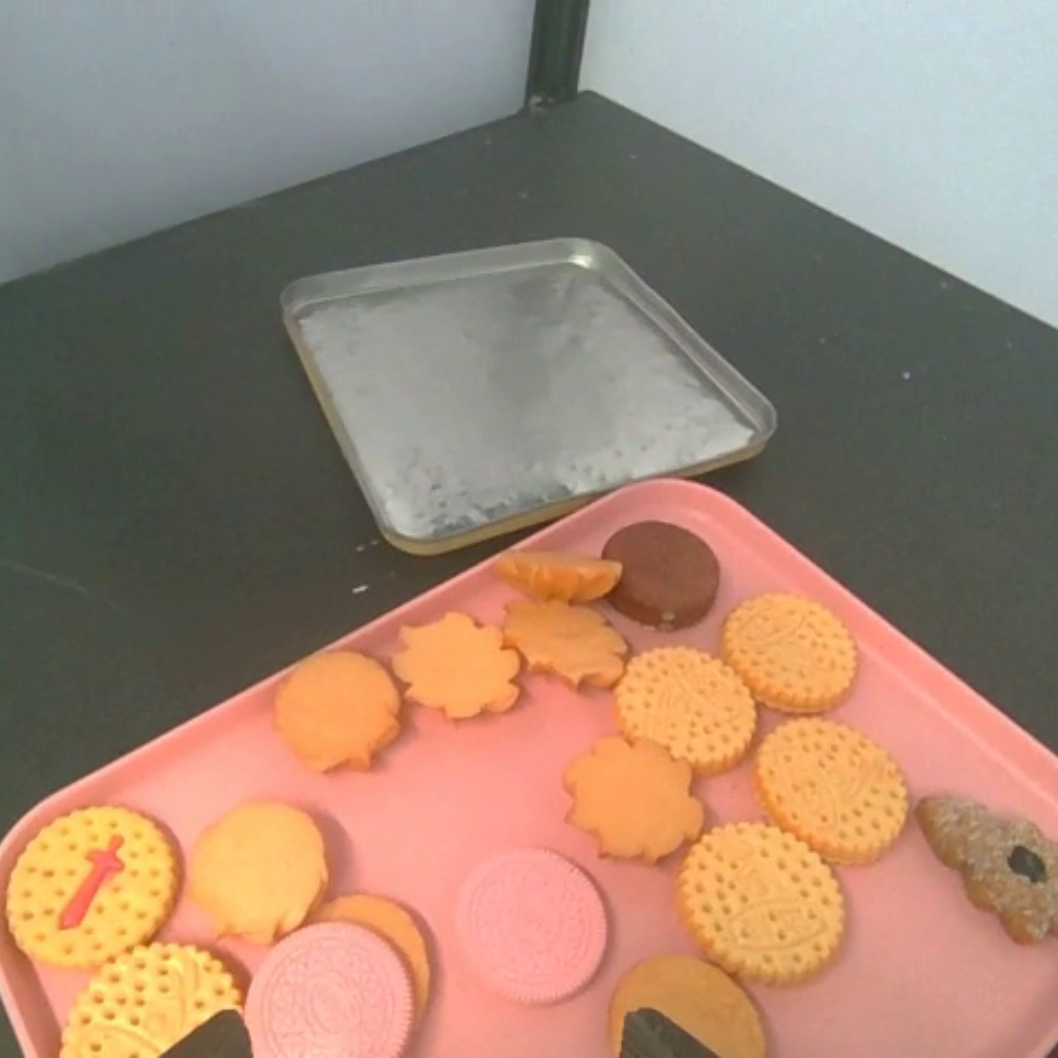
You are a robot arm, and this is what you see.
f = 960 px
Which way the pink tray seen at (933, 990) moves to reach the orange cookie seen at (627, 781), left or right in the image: left.
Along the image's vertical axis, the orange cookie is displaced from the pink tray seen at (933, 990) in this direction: up.
